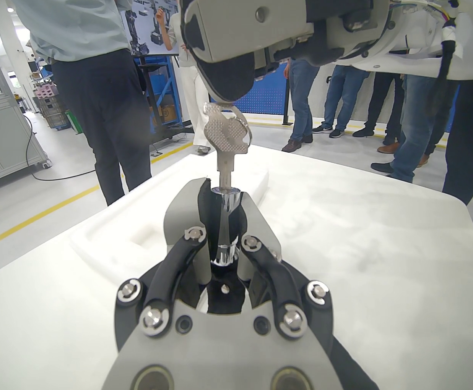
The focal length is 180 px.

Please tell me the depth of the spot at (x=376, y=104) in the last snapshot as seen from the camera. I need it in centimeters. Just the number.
204.6
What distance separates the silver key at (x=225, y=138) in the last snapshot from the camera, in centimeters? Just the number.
10.3
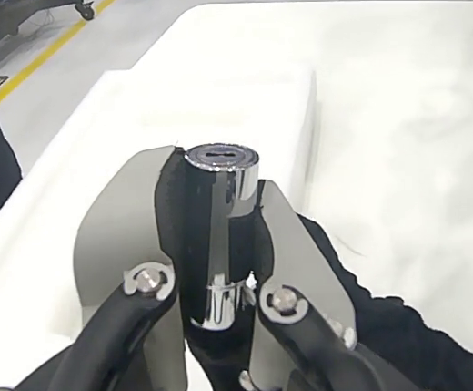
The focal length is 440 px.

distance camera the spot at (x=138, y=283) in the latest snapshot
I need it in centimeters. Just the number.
8.4
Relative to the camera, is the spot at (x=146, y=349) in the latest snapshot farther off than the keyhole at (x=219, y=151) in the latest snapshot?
no
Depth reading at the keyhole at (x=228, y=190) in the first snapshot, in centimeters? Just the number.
10.9
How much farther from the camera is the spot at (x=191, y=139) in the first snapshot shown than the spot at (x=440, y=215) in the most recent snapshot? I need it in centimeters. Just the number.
233.1
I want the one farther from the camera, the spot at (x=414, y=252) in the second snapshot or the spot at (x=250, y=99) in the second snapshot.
spot at (x=250, y=99) in the second snapshot
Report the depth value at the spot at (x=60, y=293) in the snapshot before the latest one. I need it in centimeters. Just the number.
20.6
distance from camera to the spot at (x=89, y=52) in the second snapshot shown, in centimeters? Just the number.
207.0
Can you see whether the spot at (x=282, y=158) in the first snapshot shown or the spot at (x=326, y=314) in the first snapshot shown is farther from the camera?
spot at (x=282, y=158) in the first snapshot shown
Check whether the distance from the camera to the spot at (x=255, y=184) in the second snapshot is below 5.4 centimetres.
no
